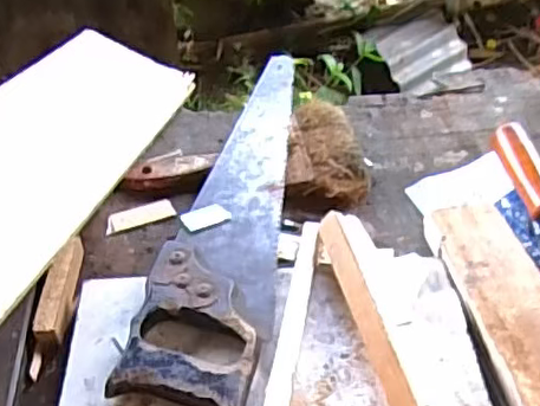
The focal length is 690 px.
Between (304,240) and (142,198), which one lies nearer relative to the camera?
(304,240)

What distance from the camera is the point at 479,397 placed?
446 mm

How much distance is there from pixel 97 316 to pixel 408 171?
32.2cm

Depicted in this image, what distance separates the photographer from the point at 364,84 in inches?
93.42

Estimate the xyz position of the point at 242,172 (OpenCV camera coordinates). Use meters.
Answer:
(-0.024, -0.027, 0.621)

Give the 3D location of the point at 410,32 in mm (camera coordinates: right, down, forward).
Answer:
(489, -591, 2378)

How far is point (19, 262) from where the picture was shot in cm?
45.3

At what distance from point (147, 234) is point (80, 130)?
10.7 cm

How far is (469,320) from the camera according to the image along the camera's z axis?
1.602ft

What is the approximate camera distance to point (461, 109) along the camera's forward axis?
0.74 meters

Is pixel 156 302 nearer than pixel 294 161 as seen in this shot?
Yes

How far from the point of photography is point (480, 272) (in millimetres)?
510

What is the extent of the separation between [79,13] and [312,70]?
0.81 meters

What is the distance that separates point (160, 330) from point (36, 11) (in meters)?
2.09

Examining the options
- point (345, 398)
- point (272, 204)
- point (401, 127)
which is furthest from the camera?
point (401, 127)

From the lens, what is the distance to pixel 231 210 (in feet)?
1.90

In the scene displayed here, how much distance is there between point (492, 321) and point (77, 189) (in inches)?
12.84

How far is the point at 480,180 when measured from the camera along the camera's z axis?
639mm

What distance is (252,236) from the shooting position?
554mm

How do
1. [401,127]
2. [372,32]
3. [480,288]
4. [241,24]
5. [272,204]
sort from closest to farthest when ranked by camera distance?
[480,288], [272,204], [401,127], [372,32], [241,24]

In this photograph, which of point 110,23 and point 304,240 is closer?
point 304,240

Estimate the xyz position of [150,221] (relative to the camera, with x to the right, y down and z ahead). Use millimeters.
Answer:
(-105, 17, 612)

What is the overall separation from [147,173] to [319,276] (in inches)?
7.84
